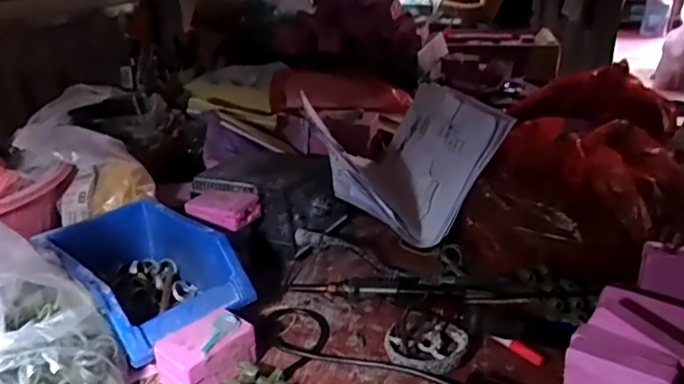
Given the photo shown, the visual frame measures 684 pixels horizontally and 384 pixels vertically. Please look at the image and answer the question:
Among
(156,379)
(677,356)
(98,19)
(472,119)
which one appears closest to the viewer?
(677,356)

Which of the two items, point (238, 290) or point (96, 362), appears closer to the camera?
point (96, 362)

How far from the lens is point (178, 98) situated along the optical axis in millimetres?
928

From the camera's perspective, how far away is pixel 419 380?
45.0 cm

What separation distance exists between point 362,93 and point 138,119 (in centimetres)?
42.2

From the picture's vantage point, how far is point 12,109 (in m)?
1.509

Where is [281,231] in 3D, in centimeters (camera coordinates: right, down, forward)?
(-6.4, 4.2, 60.3)

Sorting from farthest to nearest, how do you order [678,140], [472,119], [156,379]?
[678,140]
[472,119]
[156,379]

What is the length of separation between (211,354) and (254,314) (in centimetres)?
10.7

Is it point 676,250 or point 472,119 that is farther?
point 472,119

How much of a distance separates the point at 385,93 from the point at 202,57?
0.414m

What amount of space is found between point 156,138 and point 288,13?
46.7 cm

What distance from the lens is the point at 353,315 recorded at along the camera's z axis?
1.764 ft

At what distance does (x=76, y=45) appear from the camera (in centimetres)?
173.7

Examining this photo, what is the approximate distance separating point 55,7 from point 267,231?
1.413 m

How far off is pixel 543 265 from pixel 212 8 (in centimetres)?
87.3

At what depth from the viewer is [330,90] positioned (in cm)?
103.6

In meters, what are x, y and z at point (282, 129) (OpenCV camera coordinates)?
(-0.096, -0.101, 0.923)

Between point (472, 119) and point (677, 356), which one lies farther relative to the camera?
point (472, 119)

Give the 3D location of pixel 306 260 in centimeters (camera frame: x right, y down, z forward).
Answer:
(-4.0, 7.5, 63.1)

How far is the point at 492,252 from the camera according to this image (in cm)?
59.3

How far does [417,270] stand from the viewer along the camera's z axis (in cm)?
60.5

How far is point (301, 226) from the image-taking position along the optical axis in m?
0.630
